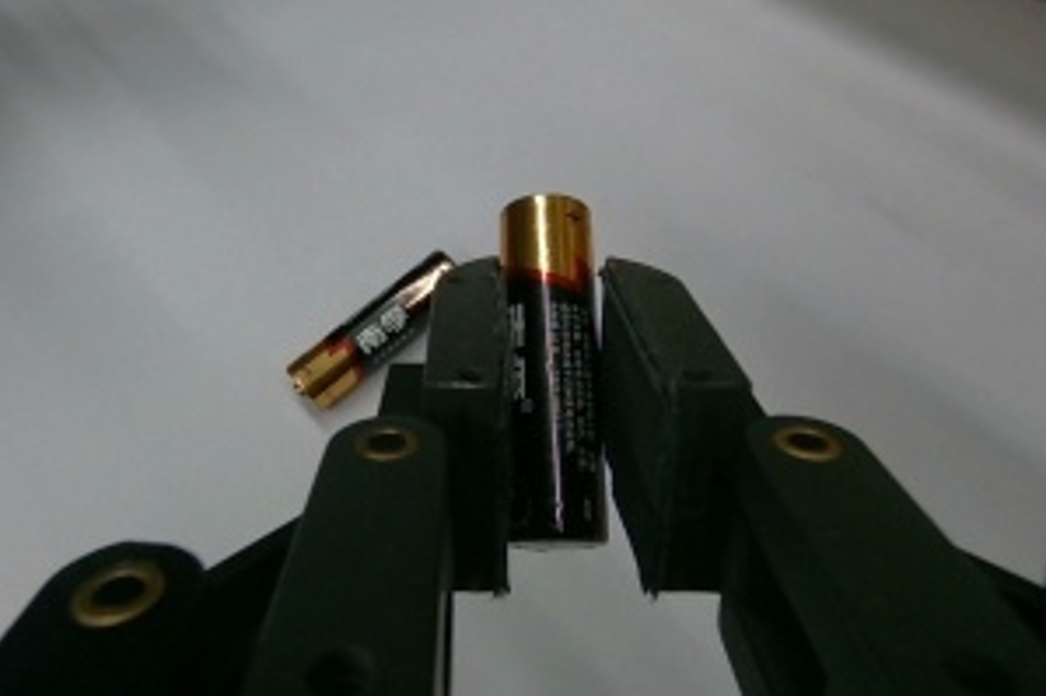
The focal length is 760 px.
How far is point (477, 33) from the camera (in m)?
0.253
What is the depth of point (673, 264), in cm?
19.4
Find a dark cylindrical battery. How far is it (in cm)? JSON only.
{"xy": [557, 512], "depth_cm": 8.2}
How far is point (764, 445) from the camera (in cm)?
6.8
